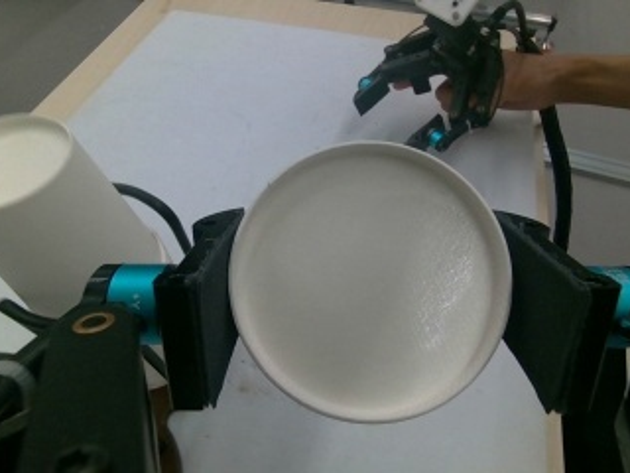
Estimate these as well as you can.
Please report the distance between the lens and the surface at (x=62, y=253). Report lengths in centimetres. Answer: About 18 cm.
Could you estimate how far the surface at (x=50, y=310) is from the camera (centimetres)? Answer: Around 20 cm.
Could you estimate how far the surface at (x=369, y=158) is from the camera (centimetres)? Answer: It's roughly 10 cm from the lens.
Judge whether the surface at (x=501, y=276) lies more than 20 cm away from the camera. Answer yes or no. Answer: no
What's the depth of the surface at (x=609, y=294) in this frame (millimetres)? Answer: Close to 70 mm.
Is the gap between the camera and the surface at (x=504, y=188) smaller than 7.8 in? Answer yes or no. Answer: no
